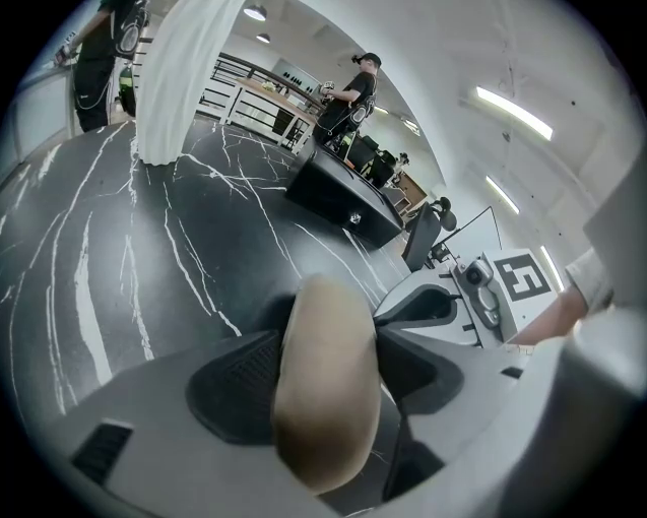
Operator: Seen from the camera, which is farther off, point [288, 310] or point [426, 163]?
A. point [426, 163]
B. point [288, 310]
Robot: A.
Operator: Seen from the camera, which is farther off, point [252, 123] or point [241, 306]?
A. point [241, 306]
B. point [252, 123]
Robot: B.
Operator: Seen from the camera, which is farther off, point [421, 177] or point [388, 215]?
A. point [388, 215]
B. point [421, 177]
Robot: B.
Operator: Tell me the distance from the viewpoint to point [462, 282].
A. 3.3 cm
B. 8.4 cm
C. 5.3 cm
D. 13.5 cm
Robot: D.
Operator: How much is the distance from point [426, 163] to point [388, 215]?
A. 518.8 cm
B. 820.8 cm
C. 1298.5 cm
D. 327.9 cm
Robot: A.
Operator: What's the straight distance from point [462, 282] over to point [288, 310]?
A. 35.1 cm
B. 18.8 cm
Robot: B.
